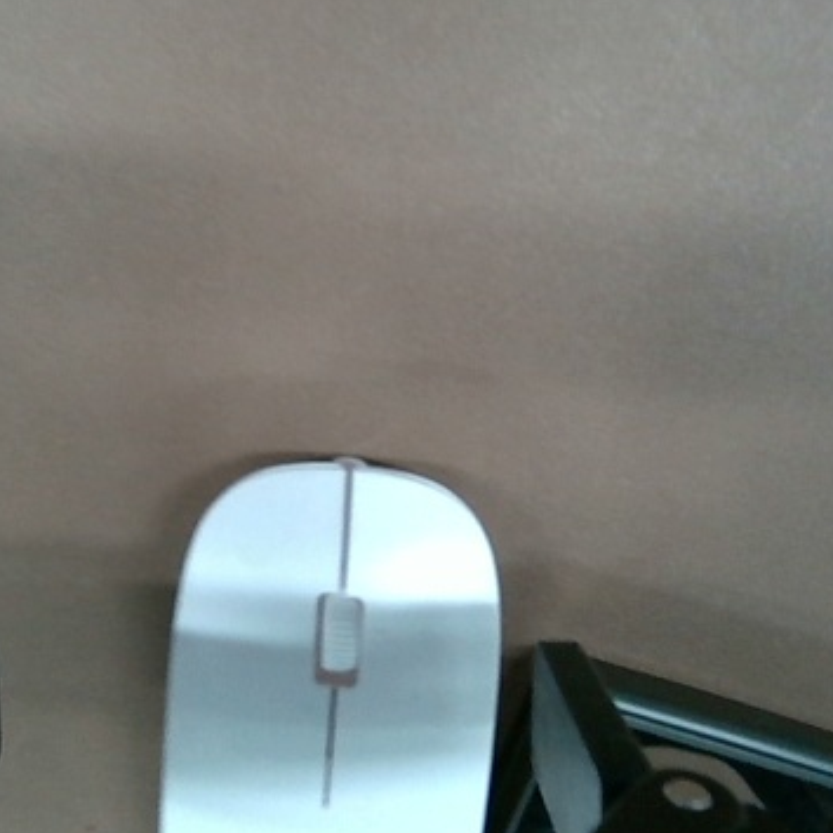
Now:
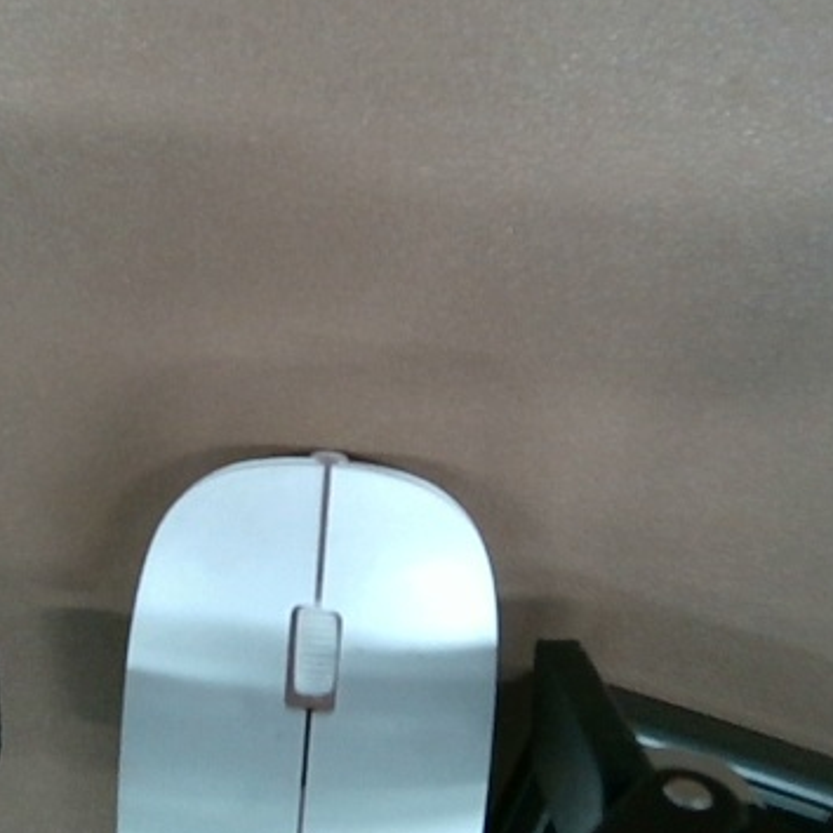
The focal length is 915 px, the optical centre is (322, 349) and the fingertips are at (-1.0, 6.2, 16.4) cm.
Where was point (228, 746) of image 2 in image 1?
[263, 718]
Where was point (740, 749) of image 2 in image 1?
[712, 713]
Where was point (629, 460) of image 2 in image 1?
[614, 463]
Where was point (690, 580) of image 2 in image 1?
[668, 569]
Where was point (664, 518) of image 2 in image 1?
[645, 515]
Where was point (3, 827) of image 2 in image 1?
[56, 792]
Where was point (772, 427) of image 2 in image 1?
[740, 433]
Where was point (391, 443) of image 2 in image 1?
[404, 449]
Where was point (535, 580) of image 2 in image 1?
[531, 570]
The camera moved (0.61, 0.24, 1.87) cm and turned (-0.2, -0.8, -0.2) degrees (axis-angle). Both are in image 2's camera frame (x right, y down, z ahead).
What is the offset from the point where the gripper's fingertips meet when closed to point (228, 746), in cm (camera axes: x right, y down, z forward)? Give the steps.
Match in image 1: (263, 718)
Lens distortion: small
Without the rotation = (263, 718) rotated by (0.2, 0.8, 0.2) degrees = (275, 714)
Shift in x = 275 - 228 = 47 px
Pixels from centre = 275 - 322 = -47 px
Depth = (focal length * move right - pixels from centre * move ahead) / shift = (915 * 0.61 - (-47) * 1.87) / 47 = (558.15 - (-87.89)) / 47 = 646.04 / 47 = 13.7 cm
Right of the camera = (x - centre x) * depth / focal length = (228 - 322) * 13.7 / 915 = -1.4 cm
Down from the camera = (y - centre y) * depth / focal length = (746 - 349) * 13.7 / 915 = 5.9 cm
From the fingertips = (right, down, depth) - fingertips = (-1.4, 5.9, 13.7) - (-1.0, 6.2, 16.4) = (-0.4, -0.3, -2.7) cm
Would the fingertips close on that exact spot? maybe
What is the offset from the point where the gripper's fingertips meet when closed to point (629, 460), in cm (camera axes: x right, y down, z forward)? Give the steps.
Match in image 1: (614, 463)
Lens distortion: small
Without the rotation = (614, 463) rotated by (0.2, 0.8, 0.2) degrees = (628, 461)
Shift in x = 628 - 629 = -1 px, too small to triangulate
Estimated depth ≈ 14.7 cm
Right of the camera = (x - centre x) * depth / focal length = (629 - 322) * 14.7 / 915 = 4.9 cm
Down from the camera = (y - centre y) * depth / focal length = (460 - 349) * 14.7 / 915 = 1.8 cm
From the fingertips = (right, down, depth) - fingertips = (4.9, 1.8, 14.7) - (-1.0, 6.2, 16.4) = (5.9, -4.4, -1.7) cm
Would the fingertips close on that exact spot? no
